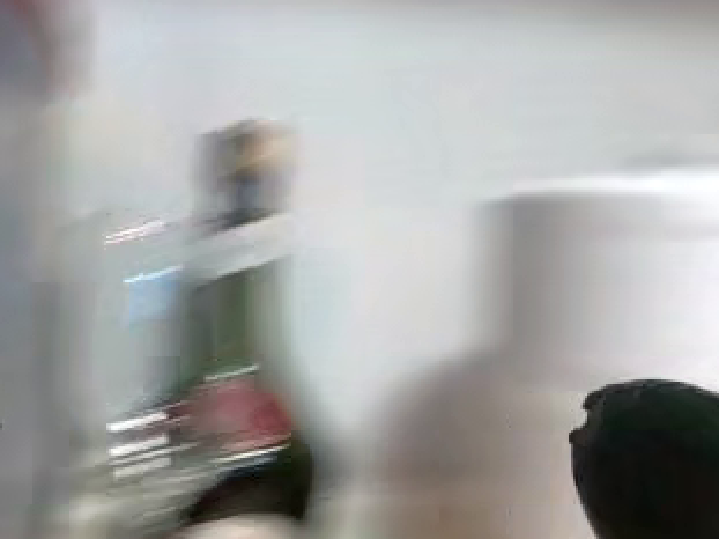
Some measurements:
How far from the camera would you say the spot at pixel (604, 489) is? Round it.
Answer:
0.10 meters.
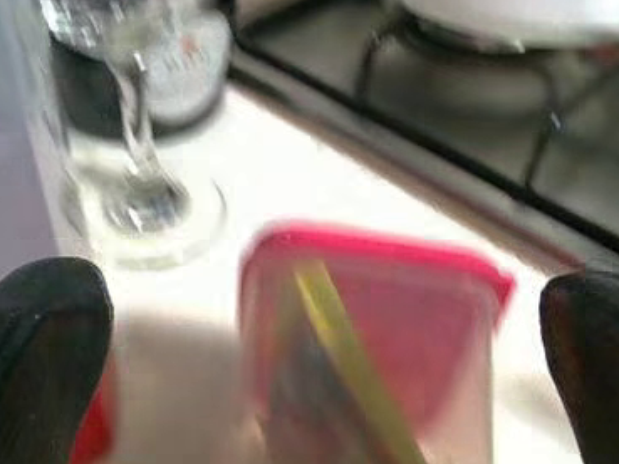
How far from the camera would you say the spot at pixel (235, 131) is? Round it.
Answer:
0.35 meters.
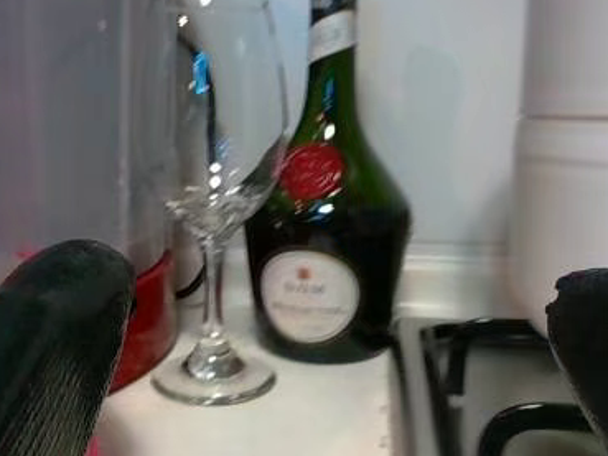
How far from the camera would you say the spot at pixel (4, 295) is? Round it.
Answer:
0.07 meters.
